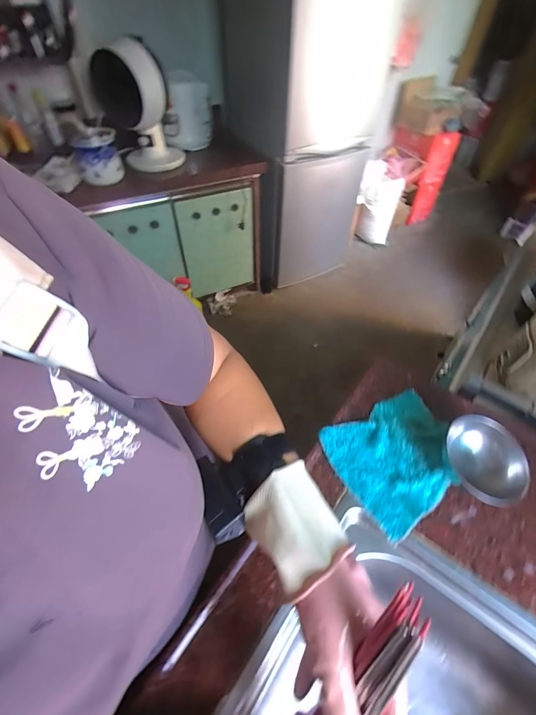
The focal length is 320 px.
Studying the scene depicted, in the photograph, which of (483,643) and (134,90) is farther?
(134,90)

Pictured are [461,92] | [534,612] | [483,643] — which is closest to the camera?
[534,612]

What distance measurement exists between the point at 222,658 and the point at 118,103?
69.05 inches

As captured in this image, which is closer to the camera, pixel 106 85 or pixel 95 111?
pixel 106 85

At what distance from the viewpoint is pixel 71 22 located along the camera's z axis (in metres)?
1.294

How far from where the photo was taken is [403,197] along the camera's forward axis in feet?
6.856

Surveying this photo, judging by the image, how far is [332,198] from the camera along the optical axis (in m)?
1.735

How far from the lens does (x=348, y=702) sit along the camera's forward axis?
0.650ft

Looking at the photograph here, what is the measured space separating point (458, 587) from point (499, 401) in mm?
351

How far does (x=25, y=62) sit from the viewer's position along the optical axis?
4.145 ft

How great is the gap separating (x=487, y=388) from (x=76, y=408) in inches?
26.91

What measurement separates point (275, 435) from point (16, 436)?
0.645ft

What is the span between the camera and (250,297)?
1832mm

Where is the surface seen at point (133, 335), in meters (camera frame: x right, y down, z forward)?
(-0.083, -0.013, 0.196)

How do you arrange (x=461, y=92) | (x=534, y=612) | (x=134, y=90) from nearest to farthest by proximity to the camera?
(x=534, y=612)
(x=134, y=90)
(x=461, y=92)

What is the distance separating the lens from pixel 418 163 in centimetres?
198.9

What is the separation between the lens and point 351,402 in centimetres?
53.4

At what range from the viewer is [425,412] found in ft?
1.728

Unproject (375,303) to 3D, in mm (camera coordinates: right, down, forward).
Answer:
(651, -328, 1917)

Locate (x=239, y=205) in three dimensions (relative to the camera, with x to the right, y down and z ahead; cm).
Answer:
(-13.4, -70.3, 147.0)

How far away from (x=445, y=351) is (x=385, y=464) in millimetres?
1340

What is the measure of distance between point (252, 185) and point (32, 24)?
3.269ft
